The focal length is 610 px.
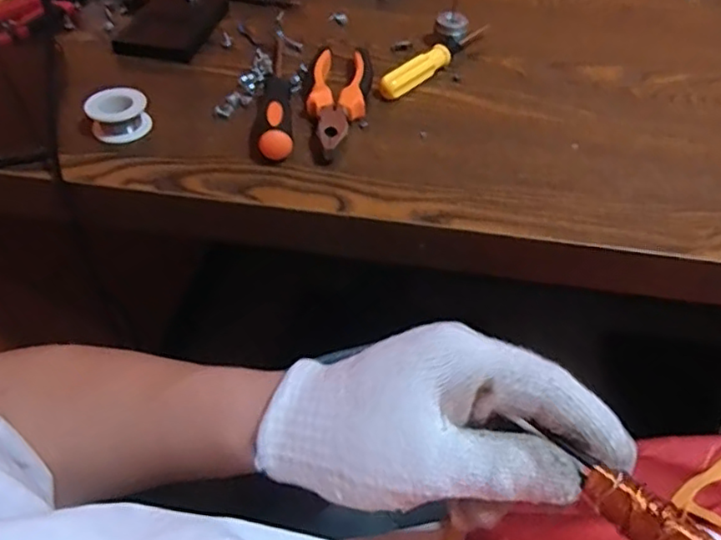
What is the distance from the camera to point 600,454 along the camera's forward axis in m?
0.25

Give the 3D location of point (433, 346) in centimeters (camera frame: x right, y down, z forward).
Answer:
(3.2, 3.3, 26.4)

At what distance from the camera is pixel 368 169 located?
1.470ft

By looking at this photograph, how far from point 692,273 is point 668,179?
0.257 ft

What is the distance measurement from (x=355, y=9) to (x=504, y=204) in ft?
1.08

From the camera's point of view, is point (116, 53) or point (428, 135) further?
point (116, 53)

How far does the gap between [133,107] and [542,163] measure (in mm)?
315

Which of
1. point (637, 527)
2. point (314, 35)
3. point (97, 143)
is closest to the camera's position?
point (637, 527)

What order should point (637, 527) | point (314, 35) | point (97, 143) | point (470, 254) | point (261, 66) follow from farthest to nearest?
point (314, 35)
point (261, 66)
point (97, 143)
point (470, 254)
point (637, 527)

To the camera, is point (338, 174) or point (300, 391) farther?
point (338, 174)

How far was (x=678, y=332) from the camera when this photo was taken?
3.763ft

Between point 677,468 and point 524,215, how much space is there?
22.1 centimetres

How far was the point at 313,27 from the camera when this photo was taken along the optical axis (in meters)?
0.60

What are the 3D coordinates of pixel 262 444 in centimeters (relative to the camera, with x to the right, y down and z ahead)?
(-4.4, 7.9, 27.8)

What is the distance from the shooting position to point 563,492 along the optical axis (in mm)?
246

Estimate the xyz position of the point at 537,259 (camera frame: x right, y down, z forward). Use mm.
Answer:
(125, -8, 423)

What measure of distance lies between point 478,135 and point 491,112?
4.1 cm

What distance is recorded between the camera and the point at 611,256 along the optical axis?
42.0cm

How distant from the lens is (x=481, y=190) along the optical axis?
433mm

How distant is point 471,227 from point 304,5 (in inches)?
14.13

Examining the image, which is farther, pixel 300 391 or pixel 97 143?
pixel 97 143

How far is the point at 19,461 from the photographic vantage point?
0.29m

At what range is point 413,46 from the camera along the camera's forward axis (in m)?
0.56
